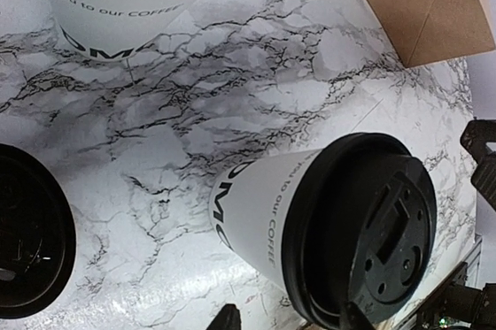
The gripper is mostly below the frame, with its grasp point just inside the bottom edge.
To grab the cup at (333, 221), do I steer left or right? Right.
Depth to the cup at (333, 221), please. In centimeters, please. No need to be exact. 10 centimeters.
Sideways move to line up with the black lid at (36, 227), please. In centimeters, please. No need to be exact. 14 centimeters left.
Moving forward 2 centimeters along where it's aimed, does the hand stay short of the black lid at (36, 227)? Yes.
